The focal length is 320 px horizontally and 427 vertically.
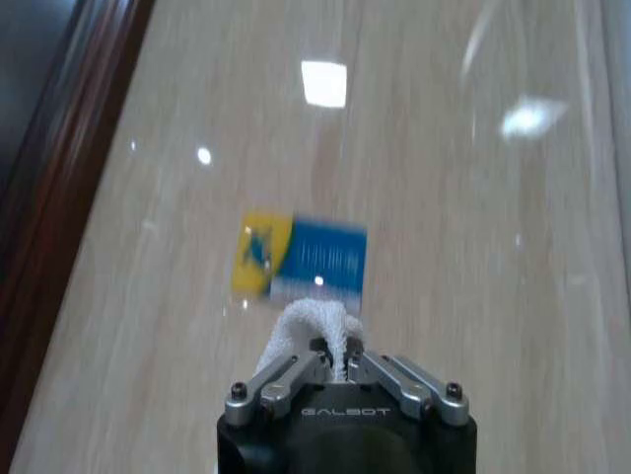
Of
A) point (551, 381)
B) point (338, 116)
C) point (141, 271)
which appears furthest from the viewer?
point (338, 116)

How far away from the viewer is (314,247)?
30.4 cm

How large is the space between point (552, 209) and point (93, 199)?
18.01 inches

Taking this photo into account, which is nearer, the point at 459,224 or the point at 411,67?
the point at 459,224

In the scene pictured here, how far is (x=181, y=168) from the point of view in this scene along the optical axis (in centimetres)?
33.0

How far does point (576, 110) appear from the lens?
0.334m

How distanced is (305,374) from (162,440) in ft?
0.628

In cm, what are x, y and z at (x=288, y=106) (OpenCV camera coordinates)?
(-3.4, -11.1, 34.4)

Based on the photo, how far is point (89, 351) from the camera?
289 mm

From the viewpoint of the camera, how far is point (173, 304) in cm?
29.6

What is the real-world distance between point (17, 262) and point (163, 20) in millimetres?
247

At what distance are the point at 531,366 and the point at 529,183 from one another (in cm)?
13.4

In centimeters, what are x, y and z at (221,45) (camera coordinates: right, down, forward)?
(-11.4, -17.1, 36.7)

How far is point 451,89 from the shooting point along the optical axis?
343 millimetres

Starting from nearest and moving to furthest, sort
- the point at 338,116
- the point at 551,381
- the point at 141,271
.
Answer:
1. the point at 551,381
2. the point at 141,271
3. the point at 338,116

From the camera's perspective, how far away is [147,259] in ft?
1.009

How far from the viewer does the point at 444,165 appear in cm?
32.1

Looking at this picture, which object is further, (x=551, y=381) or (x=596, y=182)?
(x=596, y=182)

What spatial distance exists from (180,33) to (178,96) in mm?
68

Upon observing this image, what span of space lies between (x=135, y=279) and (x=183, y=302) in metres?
0.052

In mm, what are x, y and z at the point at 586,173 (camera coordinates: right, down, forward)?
(264, -53, 316)

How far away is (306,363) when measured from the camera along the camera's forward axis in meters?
0.156
